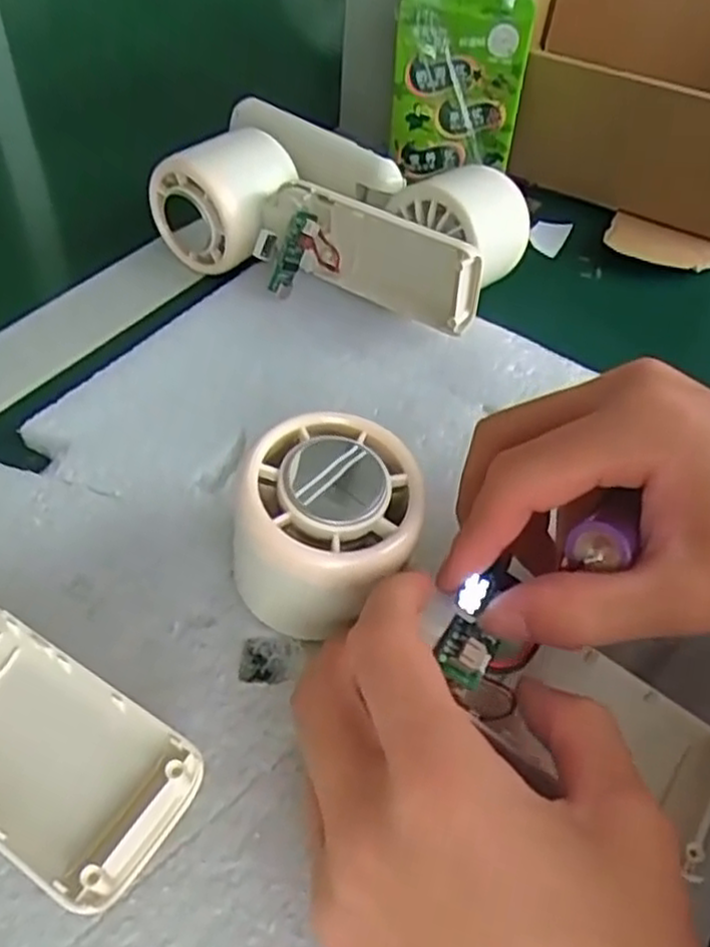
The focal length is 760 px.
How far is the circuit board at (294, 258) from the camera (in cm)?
35.0
